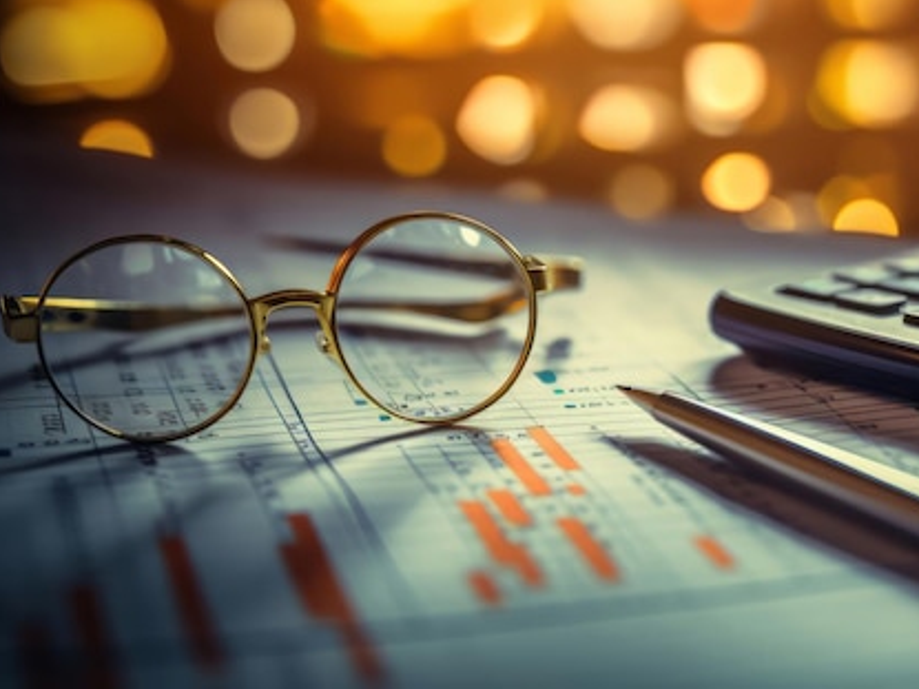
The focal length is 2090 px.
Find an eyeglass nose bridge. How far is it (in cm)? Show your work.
Position in the image: (293, 302)
Endpoints: (249, 306), (331, 317)
Size in the image = sqrt((331 - 249)^2 + (317 - 306)^2) = 83 px
Physical size ≈ 1.9 cm
Distance = focal length * physical size / size in the image = 2090 * 1.9 / 83 = 47.8 cm
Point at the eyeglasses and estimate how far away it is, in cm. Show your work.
Position in the image: (215, 333)
Endpoints: (12, 337), (579, 284)
Size in the image = sqrt((579 - 12)^2 + (337 - 284)^2) = 569 px
Physical size ≈ 13.4 cm
Distance = focal length * physical size / size in the image = 2090 * 13.4 / 569 = 49.2 cm
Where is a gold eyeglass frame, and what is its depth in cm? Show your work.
Position in the image: (264, 304)
Endpoints: (3, 326), (579, 286)
Size in the image = sqrt((579 - 3)^2 + (326 - 286)^2) = 577 px
Physical size ≈ 13.3 cm
Distance = focal length * physical size / size in the image = 2090 * 13.3 / 577 = 48.2 cm
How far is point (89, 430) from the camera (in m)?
0.45
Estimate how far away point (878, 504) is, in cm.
39.5
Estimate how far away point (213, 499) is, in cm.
41.3
